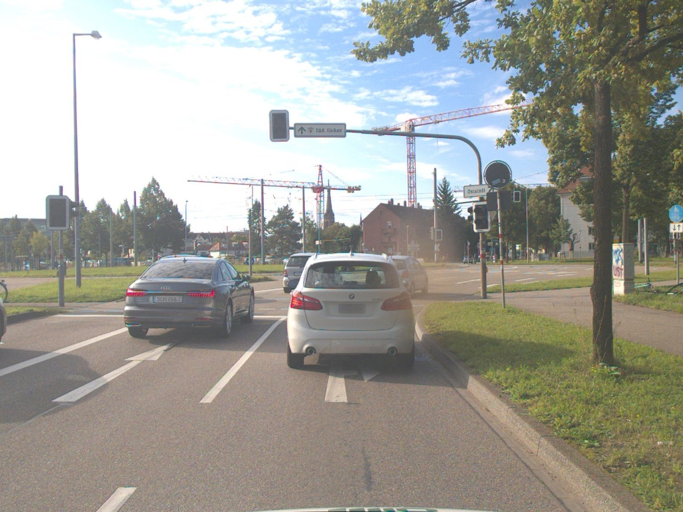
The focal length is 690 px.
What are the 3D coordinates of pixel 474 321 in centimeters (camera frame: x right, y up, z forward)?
(264, -123, 1367)

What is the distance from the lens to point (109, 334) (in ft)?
44.3

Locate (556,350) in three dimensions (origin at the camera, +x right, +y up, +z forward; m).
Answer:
(3.00, -1.25, 9.61)

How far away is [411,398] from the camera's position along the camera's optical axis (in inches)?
300

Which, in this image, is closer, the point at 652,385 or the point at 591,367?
the point at 652,385

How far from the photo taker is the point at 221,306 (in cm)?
1223

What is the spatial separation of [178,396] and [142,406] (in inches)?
22.8

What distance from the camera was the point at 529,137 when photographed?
10000 millimetres

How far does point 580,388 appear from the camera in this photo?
269 inches

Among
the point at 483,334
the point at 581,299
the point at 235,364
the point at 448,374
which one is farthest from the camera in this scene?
the point at 581,299

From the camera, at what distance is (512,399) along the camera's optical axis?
6730mm

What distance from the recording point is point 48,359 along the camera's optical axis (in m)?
10.3

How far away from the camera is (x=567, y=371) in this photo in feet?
25.5

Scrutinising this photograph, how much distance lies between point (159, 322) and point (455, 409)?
6505 millimetres

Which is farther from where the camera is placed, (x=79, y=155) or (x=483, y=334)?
(x=79, y=155)

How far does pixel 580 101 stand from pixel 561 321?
5033 millimetres

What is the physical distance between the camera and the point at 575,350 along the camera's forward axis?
31.5ft

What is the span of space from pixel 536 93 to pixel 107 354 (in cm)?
753

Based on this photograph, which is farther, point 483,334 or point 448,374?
point 483,334

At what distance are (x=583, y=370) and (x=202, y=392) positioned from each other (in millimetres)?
4324

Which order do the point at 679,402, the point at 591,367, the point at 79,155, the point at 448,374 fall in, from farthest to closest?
the point at 79,155 → the point at 448,374 → the point at 591,367 → the point at 679,402

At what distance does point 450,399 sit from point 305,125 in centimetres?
1690

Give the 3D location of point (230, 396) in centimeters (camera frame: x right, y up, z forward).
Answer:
(-122, -148, 760)
